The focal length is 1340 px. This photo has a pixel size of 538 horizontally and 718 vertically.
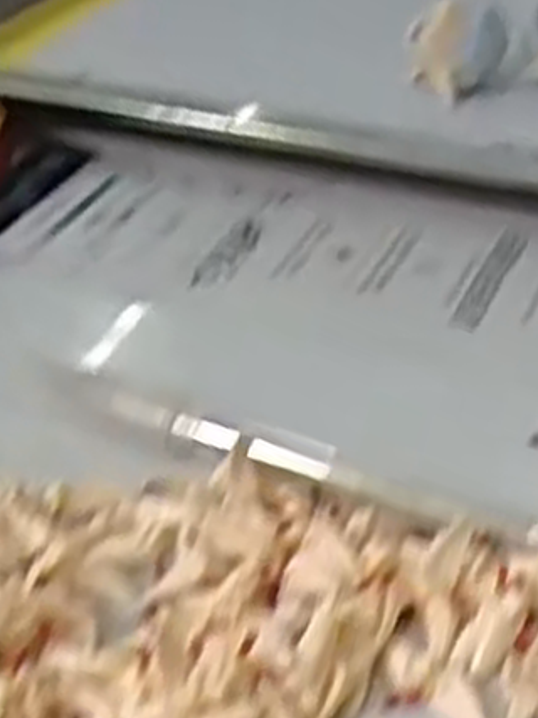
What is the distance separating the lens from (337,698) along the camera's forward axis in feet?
0.663

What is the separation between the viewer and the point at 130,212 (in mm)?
352

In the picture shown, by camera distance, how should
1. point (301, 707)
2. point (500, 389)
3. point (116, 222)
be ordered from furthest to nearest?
1. point (116, 222)
2. point (500, 389)
3. point (301, 707)

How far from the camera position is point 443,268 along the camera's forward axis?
0.318 m

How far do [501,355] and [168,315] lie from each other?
0.078 m

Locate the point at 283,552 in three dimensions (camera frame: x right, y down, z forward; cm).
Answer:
(0.2, 3.3, 23.1)

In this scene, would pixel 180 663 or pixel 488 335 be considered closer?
pixel 180 663

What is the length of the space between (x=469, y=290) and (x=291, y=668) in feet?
0.433

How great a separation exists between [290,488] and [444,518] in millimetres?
29

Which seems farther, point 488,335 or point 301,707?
point 488,335

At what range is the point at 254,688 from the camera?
20.1 centimetres

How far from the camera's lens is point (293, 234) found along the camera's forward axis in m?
0.336

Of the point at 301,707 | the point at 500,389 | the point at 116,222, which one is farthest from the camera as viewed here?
the point at 116,222

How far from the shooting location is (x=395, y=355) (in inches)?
11.59

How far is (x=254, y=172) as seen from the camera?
35.9 centimetres

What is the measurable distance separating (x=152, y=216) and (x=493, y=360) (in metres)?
0.105

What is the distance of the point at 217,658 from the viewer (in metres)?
0.203

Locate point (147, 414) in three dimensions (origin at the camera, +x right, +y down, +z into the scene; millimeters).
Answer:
(-23, 11, 264)

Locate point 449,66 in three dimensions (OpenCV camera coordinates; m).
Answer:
(0.051, -0.081, 0.384)

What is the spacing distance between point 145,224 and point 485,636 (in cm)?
17.1

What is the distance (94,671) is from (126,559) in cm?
2.9

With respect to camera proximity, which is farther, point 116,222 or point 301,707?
point 116,222

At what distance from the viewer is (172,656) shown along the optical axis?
203 millimetres
